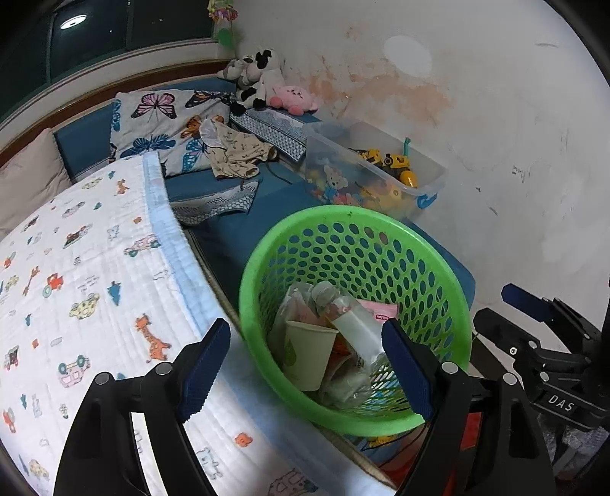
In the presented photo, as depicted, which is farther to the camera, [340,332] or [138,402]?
[340,332]

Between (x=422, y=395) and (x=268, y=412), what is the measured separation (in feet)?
0.427

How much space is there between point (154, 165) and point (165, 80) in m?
1.152

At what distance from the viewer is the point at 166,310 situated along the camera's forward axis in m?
0.189

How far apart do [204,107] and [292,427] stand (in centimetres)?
118.5

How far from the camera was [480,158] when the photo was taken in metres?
0.541

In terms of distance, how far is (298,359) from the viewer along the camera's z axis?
269 mm

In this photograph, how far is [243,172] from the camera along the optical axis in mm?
840

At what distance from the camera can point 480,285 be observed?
2.334 ft

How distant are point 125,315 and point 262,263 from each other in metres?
0.153

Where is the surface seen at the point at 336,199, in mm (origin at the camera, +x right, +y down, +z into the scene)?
(105, -194, 737)

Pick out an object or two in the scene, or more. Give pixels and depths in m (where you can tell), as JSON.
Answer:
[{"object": "green perforated basket", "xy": [266, 248], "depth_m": 0.237}, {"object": "clear plastic bottle", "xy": [354, 324]}, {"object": "cream paper cup", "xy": [305, 359], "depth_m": 0.270}, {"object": "pink wrapper", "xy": [381, 311], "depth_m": 0.353}]

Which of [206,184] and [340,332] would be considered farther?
[206,184]

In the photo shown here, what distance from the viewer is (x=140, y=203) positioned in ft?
0.895

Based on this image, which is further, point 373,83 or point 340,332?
point 373,83

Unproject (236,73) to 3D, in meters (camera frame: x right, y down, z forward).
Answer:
(-0.354, -0.963, 0.897)

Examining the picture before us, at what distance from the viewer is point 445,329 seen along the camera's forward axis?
0.254 metres

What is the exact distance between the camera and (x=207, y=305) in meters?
0.199
